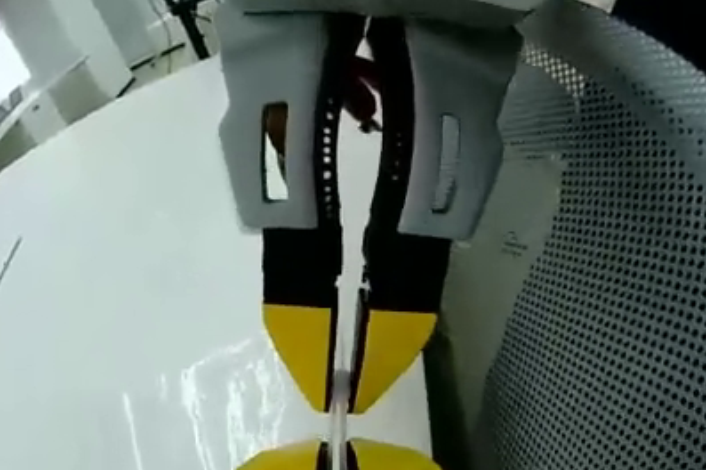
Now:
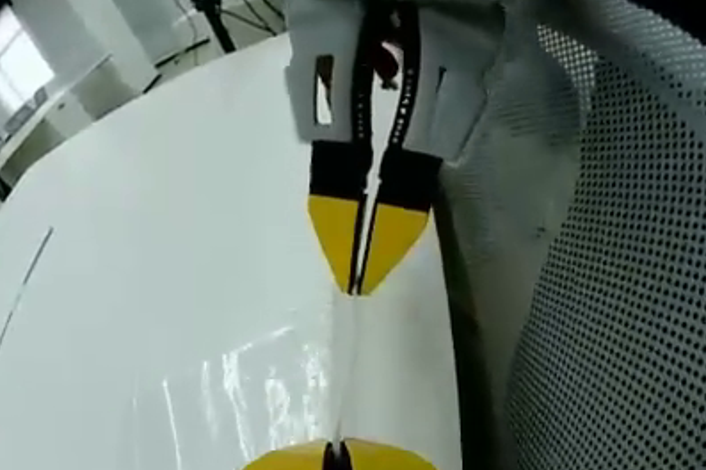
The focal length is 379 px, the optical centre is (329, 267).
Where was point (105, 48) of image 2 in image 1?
[82, 50]
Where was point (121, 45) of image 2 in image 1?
[98, 47]
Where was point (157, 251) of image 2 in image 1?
[121, 262]
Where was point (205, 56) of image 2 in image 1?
[179, 61]
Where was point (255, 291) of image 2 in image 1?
[216, 304]
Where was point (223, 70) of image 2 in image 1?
[195, 78]
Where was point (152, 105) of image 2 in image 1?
[124, 112]
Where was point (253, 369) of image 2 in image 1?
[210, 385]
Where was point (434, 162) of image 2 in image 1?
moved
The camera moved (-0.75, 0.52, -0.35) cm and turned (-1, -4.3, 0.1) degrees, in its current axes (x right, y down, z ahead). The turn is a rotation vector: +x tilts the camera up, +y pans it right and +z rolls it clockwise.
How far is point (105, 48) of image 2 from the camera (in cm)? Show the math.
Same point in image 1: (82, 50)
Lens distortion: too large to triangulate
Depth by eye ~ 327.9 cm
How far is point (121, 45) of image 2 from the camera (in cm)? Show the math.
Same point in image 1: (98, 47)
Lens distortion: too large to triangulate
Depth by eye ~ 350.0 cm
